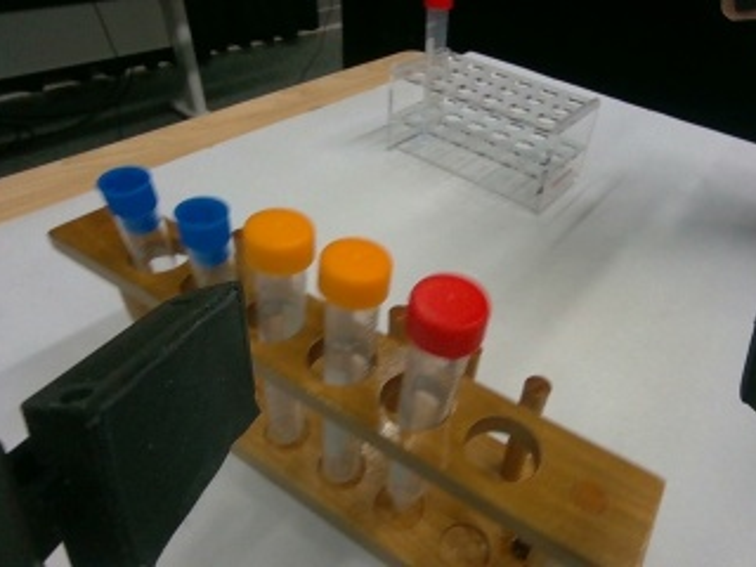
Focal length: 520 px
longest dimension the blue cap at 204,211
About 2.1 centimetres.

Which one's nearer, the blue cap at 204,211 or the wooden test-tube rack?
The wooden test-tube rack.

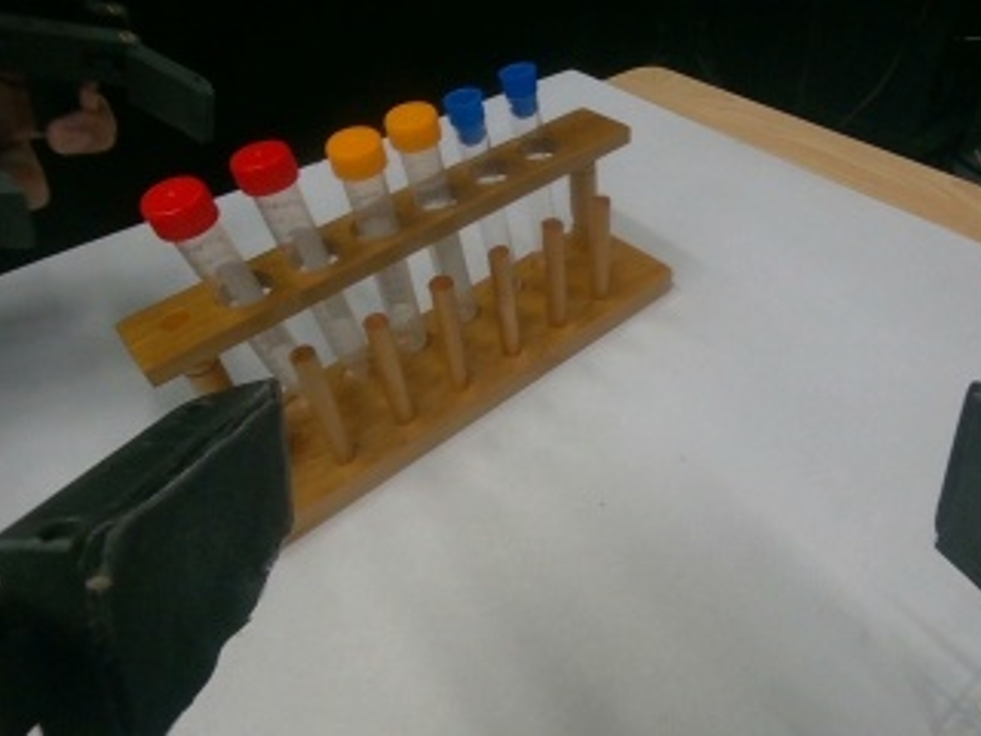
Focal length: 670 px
Which one's nearer, the orange cap at 354,145 or the red cap at 179,207?
The red cap.

